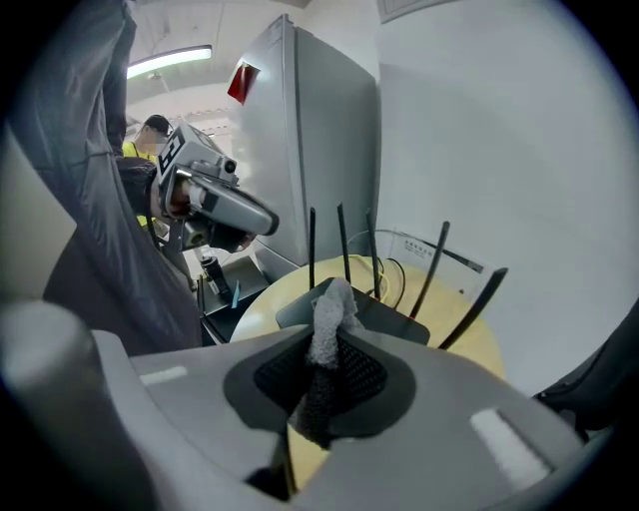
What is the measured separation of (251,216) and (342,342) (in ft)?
0.434

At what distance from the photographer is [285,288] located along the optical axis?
1.326ft

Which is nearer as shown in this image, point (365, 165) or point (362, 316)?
point (362, 316)

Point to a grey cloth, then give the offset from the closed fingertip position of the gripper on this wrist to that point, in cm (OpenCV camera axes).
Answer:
[328,313], offset (1.3, -0.9, -0.1)

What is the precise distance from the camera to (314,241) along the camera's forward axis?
1.016ft

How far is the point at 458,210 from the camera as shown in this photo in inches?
12.34

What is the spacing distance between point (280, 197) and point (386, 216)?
1.282ft

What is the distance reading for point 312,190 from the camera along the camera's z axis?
46.7 cm

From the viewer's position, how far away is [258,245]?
31.52 inches

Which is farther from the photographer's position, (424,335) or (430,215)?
(430,215)

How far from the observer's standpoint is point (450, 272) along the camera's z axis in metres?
0.354

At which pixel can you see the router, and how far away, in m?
(394, 320), 0.247 m

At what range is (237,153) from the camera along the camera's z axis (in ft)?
1.936

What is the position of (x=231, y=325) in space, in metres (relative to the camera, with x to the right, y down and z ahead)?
(-0.461, 0.376, 0.668)

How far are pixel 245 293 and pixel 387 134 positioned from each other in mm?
906

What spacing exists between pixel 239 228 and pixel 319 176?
0.406m

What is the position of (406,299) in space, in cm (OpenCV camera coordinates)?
(21.8, 11.8, 34.1)

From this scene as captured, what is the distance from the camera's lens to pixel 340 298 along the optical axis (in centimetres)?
11.6

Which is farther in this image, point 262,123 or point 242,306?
point 242,306
